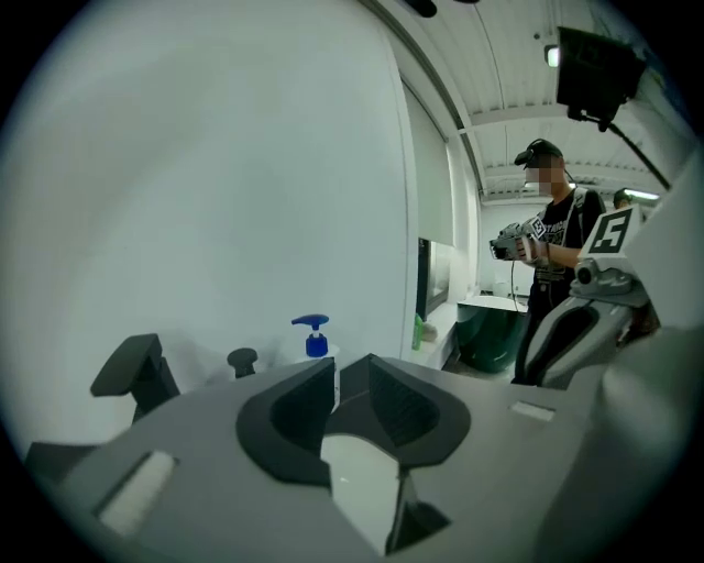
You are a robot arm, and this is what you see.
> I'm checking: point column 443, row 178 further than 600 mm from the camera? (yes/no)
yes
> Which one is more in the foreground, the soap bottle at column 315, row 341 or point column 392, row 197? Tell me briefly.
I'd say the soap bottle at column 315, row 341.
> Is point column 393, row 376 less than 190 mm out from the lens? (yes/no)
yes
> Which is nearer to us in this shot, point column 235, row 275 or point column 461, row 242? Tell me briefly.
Closer: point column 235, row 275
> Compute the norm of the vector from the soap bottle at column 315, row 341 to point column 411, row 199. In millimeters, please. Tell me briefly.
Roughly 550 mm in a straight line.
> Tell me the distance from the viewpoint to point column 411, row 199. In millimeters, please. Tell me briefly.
That's 534 mm.
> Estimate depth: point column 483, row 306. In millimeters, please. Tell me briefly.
Estimated at 1096 mm.
